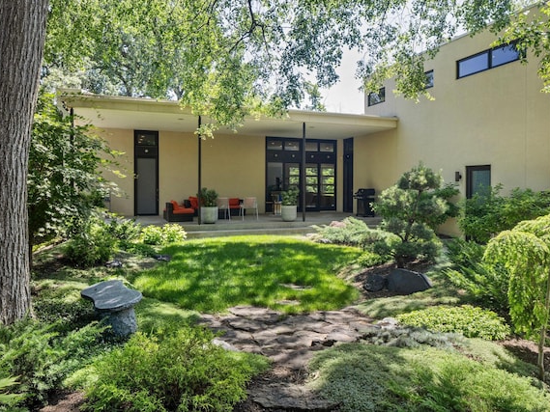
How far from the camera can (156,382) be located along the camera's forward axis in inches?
81.6

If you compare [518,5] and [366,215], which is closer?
[518,5]

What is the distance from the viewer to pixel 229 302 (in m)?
4.91

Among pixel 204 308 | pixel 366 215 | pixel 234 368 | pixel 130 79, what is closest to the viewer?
pixel 234 368

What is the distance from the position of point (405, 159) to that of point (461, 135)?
7.50 feet

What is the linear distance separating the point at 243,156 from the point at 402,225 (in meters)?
9.15

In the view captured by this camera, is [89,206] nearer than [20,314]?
No

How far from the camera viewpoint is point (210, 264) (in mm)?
6695

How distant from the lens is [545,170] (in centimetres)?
810

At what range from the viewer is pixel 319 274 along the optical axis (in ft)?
20.7

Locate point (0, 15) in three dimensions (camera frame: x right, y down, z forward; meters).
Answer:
(-2.06, -1.43, 2.92)

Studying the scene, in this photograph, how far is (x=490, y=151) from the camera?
948 centimetres

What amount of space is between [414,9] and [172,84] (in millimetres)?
10617

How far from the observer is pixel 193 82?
8131 millimetres

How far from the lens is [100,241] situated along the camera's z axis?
6.23m

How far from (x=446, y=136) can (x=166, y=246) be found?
8.11 meters

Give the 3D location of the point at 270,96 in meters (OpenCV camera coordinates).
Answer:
(-0.11, -2.43, 8.50)

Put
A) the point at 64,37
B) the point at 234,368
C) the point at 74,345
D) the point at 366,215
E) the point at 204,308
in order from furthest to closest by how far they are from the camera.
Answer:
the point at 366,215 → the point at 64,37 → the point at 204,308 → the point at 74,345 → the point at 234,368

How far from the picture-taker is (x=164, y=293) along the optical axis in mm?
5067

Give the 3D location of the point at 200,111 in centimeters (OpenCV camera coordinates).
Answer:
(-172, -219, 894)

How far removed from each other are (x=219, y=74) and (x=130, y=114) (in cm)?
347

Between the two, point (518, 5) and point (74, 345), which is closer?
point (74, 345)

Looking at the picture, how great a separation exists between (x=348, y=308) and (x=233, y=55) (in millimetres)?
5901
